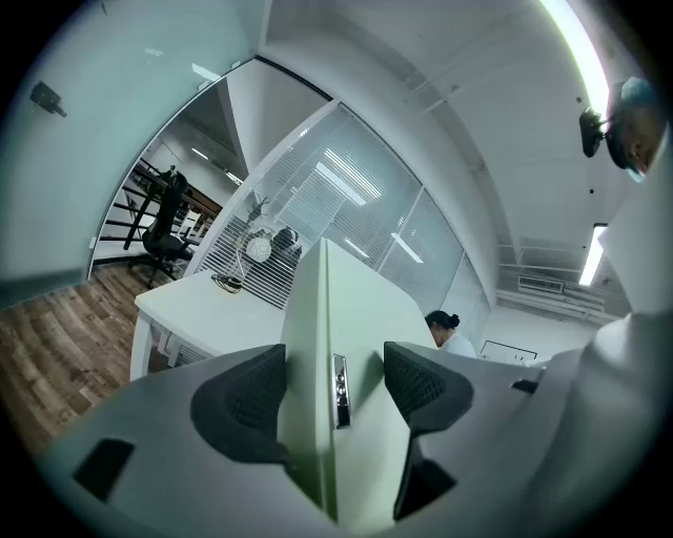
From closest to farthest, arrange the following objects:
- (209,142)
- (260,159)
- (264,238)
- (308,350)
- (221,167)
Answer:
(308,350)
(264,238)
(260,159)
(209,142)
(221,167)

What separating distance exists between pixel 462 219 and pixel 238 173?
201.35 inches

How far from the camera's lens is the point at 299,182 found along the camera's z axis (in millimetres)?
923

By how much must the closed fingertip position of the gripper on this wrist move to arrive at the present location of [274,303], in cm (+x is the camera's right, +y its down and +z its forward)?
(-40.0, 16.5, 84.7)

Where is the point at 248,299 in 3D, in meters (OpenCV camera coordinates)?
(-0.475, 0.169, 0.785)

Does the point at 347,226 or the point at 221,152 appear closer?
the point at 347,226

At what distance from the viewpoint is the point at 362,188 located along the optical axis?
1.084m

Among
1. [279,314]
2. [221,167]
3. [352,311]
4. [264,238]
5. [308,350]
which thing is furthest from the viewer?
[221,167]

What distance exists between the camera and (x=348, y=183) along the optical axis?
1.041 meters

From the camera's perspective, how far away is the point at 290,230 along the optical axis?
0.948 metres

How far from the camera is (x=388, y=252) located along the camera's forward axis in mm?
1213

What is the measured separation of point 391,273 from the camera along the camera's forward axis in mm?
1245

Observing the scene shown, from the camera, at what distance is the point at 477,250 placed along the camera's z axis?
5.921ft

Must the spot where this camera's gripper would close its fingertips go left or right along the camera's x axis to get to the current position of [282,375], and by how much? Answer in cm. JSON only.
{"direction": "left", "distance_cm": 3.8}

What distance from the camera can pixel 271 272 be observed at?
933mm

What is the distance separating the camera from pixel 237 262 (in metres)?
0.847

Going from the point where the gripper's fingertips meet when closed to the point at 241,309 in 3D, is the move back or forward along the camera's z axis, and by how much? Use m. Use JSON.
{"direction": "forward", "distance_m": 0.527}

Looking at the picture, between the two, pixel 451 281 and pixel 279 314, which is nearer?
pixel 279 314

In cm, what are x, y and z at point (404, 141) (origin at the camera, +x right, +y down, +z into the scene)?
(61.1, -115.9, 114.6)

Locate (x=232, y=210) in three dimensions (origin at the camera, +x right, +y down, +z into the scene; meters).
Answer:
(-0.593, -0.333, 0.784)

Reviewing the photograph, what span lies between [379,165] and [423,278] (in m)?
1.087

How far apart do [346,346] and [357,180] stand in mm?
1203

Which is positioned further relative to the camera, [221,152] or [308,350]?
[221,152]

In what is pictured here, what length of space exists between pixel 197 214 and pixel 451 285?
11.126 feet

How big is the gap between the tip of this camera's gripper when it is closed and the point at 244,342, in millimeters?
504

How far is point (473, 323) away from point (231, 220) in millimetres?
3331

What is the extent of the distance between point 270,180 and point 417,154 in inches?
52.67
